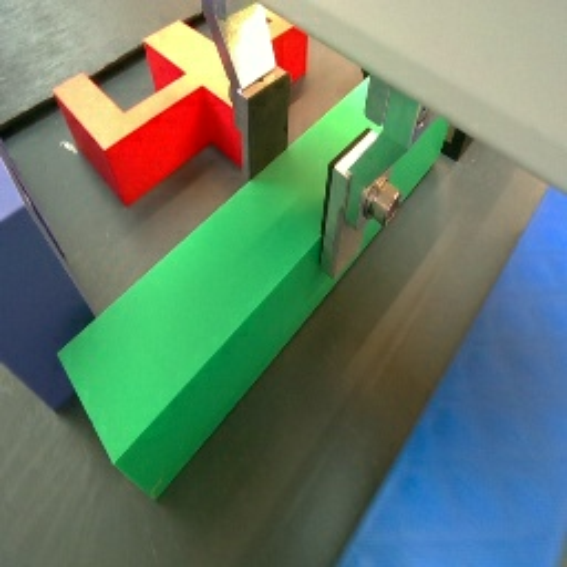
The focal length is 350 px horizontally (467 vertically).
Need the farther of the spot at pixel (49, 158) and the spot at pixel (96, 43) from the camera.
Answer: the spot at pixel (96, 43)
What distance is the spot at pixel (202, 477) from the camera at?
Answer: 5.0 inches
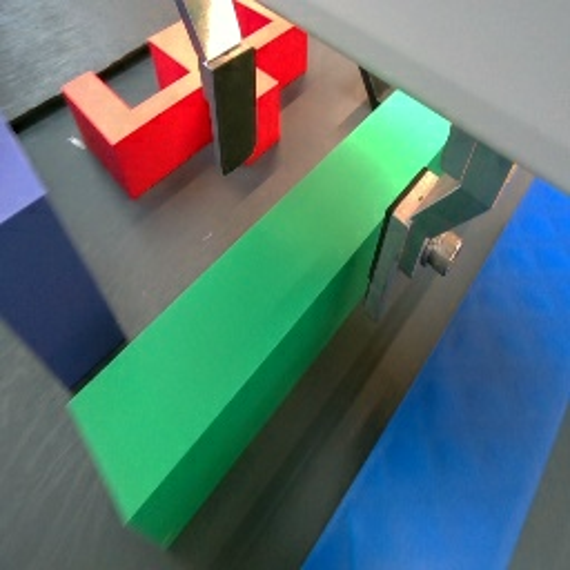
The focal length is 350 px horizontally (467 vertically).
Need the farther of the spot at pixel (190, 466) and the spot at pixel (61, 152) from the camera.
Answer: the spot at pixel (61, 152)
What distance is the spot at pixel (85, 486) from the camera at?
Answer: 5.2 inches
